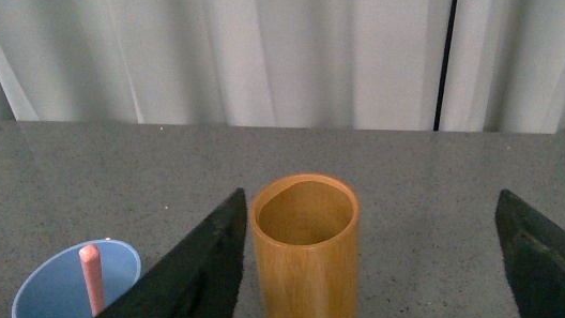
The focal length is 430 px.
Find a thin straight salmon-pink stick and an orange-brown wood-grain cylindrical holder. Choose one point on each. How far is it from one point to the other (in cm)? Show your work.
Thin straight salmon-pink stick: at (89, 254), depth ≈ 20.0 cm
Orange-brown wood-grain cylindrical holder: at (305, 214), depth ≈ 36.1 cm
Gap across the image ≈ 9.6 cm
Depth gap = 36.1 - 20.0 = 16.1 cm
Distance = sqrt(gap across the image^2 + depth gap^2) = sqrt(9.6^2 + 16.1^2) = 18.7 cm
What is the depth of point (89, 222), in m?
0.481
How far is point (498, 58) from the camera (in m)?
0.605
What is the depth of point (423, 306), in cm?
38.3
